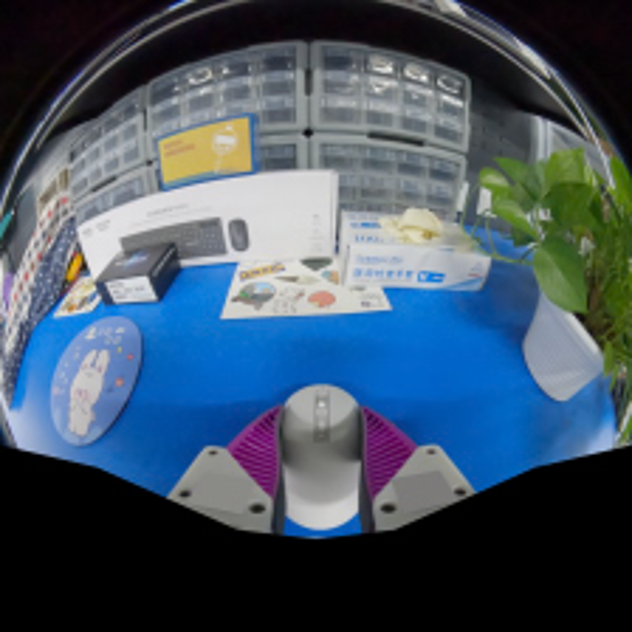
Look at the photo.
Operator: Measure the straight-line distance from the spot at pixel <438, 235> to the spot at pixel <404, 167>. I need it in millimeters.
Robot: Roughly 141 millimeters.
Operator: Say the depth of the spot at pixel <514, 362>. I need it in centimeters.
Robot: 22.4 centimeters or so.
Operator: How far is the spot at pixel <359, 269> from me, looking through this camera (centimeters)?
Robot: Roughly 30.9 centimeters.
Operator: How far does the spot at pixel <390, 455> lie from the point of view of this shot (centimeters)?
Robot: I'd estimate 9.5 centimeters.
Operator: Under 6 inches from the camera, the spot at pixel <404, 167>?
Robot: No.
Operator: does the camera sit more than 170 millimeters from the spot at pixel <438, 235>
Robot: Yes.
